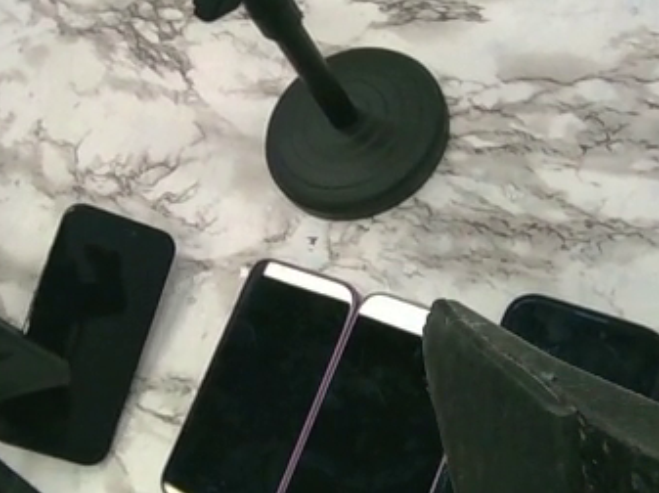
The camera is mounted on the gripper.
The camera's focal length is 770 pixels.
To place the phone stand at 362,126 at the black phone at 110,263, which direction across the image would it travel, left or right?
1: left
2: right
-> 1: left
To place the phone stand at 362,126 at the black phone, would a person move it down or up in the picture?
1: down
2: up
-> 1: down
